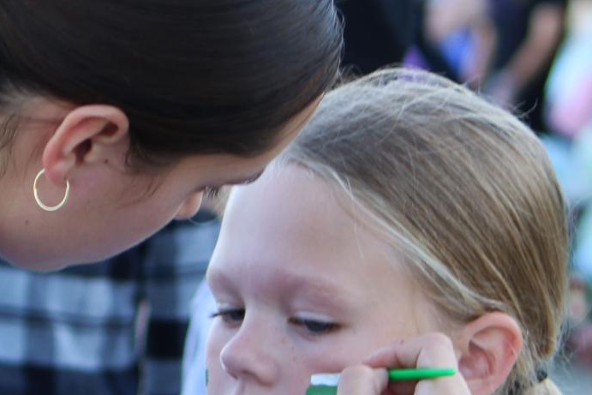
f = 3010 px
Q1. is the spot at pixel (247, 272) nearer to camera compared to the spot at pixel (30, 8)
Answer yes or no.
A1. No.

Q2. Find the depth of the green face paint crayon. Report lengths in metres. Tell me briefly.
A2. That's 1.61 m.

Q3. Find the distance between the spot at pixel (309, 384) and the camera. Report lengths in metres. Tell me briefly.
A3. Estimated at 1.69 m.

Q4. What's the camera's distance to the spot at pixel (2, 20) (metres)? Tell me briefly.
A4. Roughly 1.46 m.

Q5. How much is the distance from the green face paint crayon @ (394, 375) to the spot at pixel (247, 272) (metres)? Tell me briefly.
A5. Looks like 0.16 m.

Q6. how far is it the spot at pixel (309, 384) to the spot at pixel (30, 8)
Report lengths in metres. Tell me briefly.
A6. About 0.34 m, straight-line.

